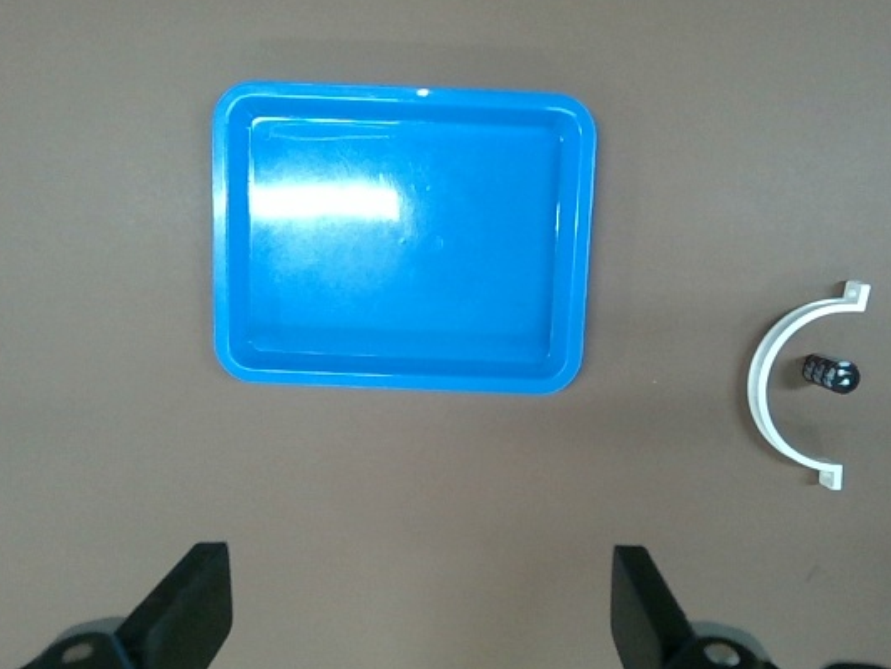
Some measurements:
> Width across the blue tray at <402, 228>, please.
0.331 m
